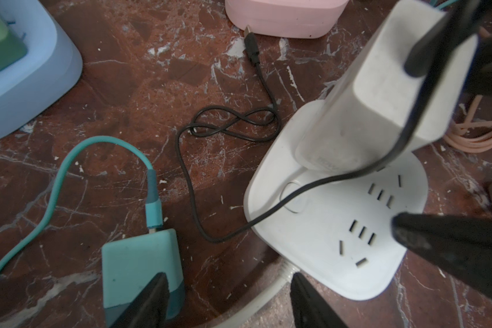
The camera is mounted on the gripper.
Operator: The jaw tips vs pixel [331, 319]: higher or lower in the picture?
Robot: higher
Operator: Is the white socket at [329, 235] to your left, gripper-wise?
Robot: no
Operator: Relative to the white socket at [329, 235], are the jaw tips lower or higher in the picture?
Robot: lower
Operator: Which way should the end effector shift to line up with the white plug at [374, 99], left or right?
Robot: right
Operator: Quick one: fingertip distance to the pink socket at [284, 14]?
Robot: 17.5 cm
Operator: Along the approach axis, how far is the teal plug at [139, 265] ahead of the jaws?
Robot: 1.7 cm
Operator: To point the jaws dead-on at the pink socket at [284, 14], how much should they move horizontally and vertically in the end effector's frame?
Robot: right 4.3 cm / up 12.1 cm
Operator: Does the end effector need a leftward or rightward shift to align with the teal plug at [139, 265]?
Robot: left
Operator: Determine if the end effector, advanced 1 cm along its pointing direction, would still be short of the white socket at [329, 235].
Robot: yes
